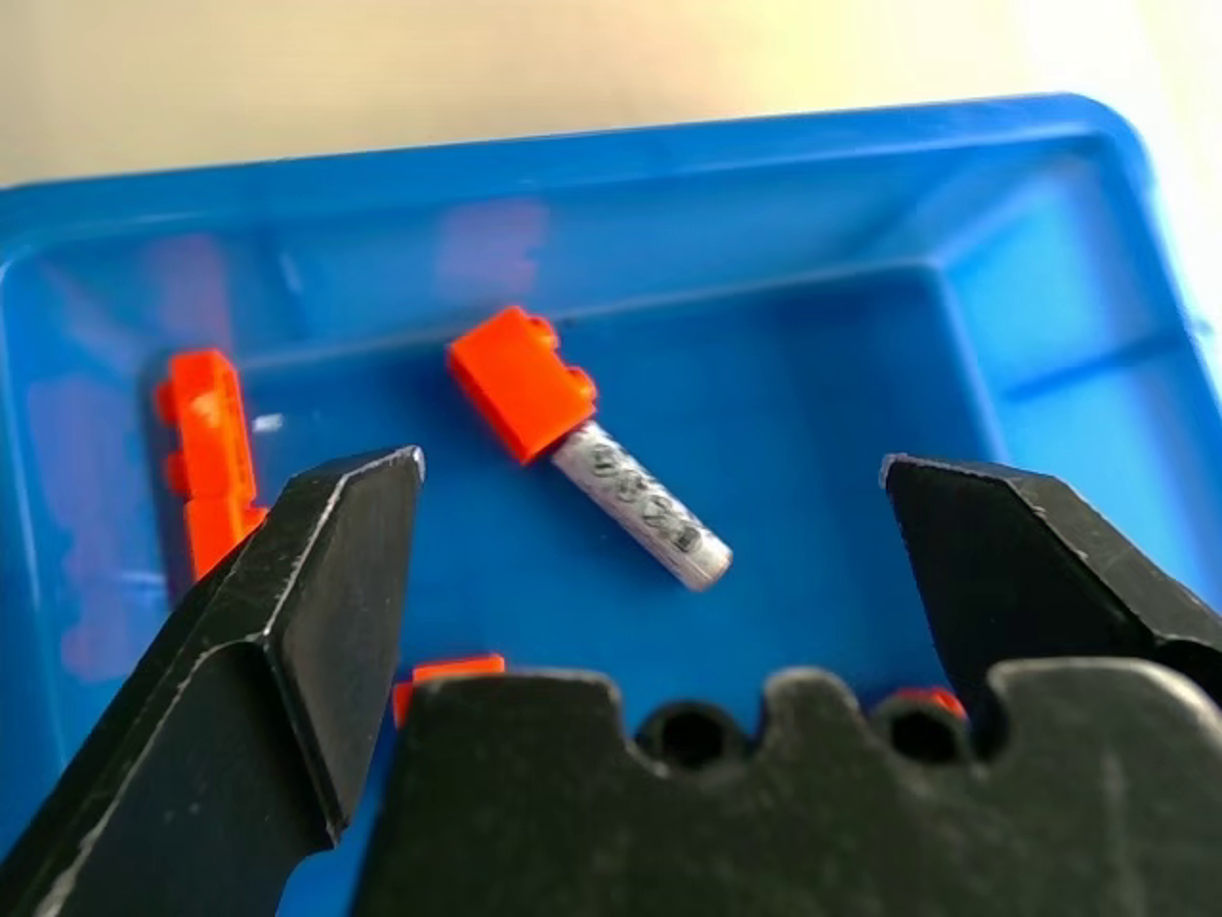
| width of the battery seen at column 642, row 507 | 0.013 m |
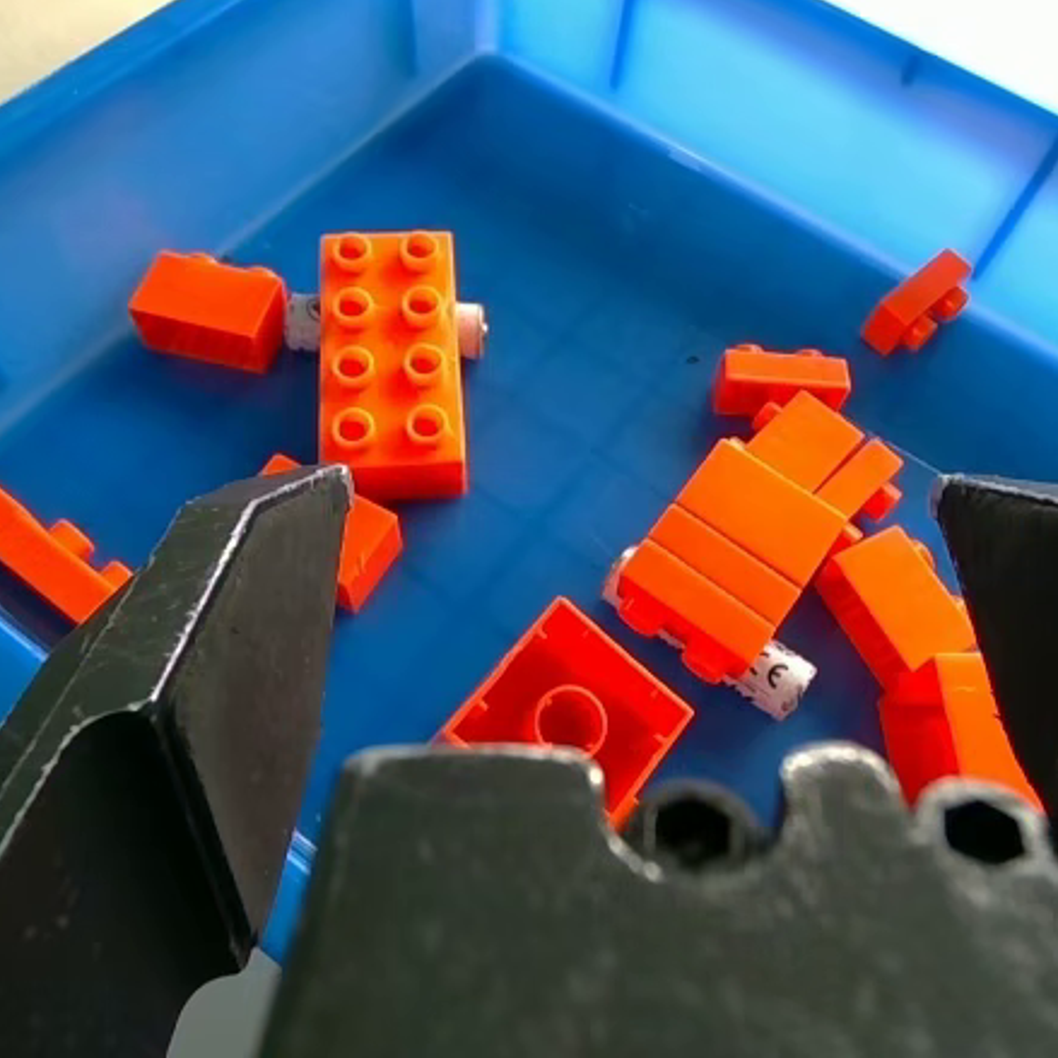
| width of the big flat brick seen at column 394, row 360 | 0.029 m |
